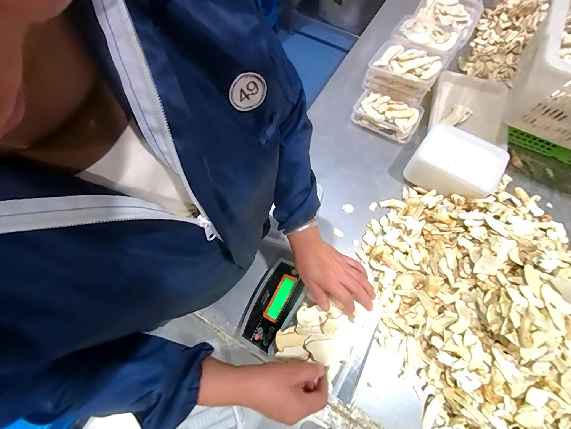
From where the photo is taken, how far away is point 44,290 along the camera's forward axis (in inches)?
6.77

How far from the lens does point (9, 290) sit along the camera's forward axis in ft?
0.526

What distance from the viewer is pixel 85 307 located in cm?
19.2

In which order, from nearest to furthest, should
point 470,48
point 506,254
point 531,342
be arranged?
point 531,342, point 506,254, point 470,48

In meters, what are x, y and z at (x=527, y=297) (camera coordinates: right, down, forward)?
(0.412, 0.141, 0.449)

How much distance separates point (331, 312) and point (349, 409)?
21.6cm

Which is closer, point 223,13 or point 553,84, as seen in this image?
point 223,13

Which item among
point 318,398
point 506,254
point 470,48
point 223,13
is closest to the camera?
point 223,13

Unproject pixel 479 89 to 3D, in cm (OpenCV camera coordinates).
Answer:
(59.3, -38.2, 80.7)

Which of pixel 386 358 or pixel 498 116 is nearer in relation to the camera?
pixel 386 358

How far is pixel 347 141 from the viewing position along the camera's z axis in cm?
75.7

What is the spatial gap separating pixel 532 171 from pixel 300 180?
756 mm

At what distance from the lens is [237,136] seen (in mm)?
221

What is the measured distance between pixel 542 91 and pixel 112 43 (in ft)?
2.625

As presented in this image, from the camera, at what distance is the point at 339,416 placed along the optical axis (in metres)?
0.522

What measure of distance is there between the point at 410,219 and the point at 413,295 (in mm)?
177

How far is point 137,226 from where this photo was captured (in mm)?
185

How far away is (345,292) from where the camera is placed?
17.99 inches

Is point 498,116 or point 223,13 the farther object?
point 498,116

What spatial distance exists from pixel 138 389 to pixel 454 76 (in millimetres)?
1074

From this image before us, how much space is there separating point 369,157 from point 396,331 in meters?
0.435

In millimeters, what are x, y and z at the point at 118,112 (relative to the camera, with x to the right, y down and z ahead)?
(-97, -59, 153)

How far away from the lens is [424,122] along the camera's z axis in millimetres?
809
